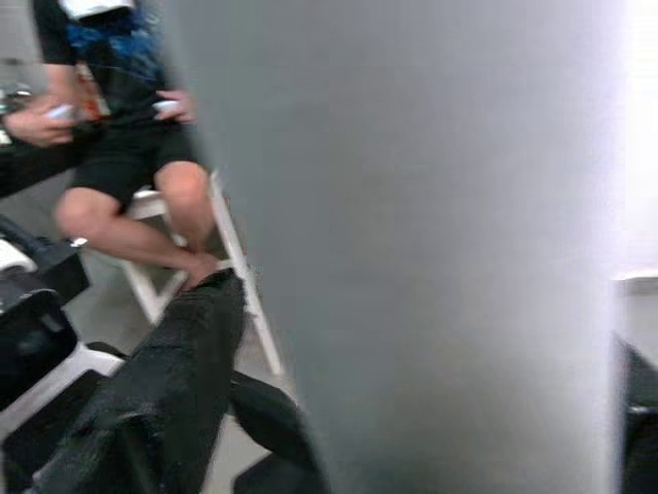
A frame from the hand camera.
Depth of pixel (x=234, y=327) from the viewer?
9.1 centimeters
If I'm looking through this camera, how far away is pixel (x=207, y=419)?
7.1 centimeters
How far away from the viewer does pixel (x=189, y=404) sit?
6.8 centimeters
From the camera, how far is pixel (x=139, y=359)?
6.9 centimeters
